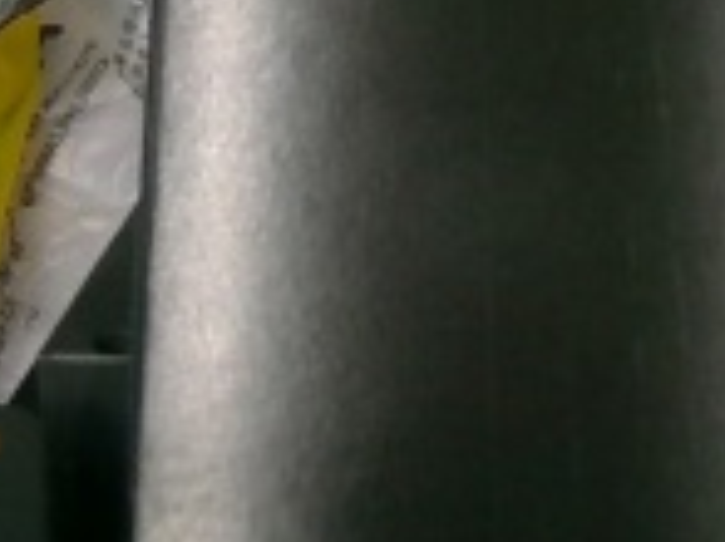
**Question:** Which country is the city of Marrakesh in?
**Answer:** Marrakesh is in Morocco.

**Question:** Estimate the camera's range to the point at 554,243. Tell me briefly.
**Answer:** About 69 mm from the camera.

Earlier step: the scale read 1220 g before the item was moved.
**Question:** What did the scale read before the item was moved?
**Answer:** 1220 g

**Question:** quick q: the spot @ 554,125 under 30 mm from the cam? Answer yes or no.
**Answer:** No

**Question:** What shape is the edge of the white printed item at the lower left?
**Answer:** straight and slanted

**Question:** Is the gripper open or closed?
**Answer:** I can't tell, because no gripper fingers can be clearly made out in the photo.

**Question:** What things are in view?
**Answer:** a large grey metallic-looking surface, a white and yellow printed item, a dark object

